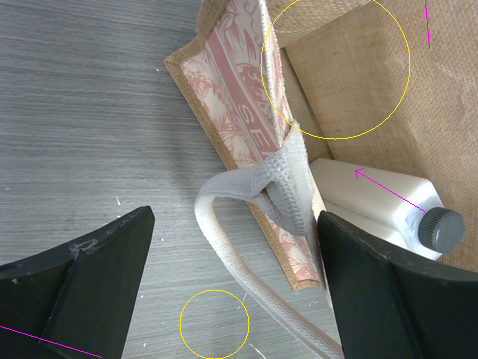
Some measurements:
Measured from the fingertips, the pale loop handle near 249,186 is 3.2 cm away.
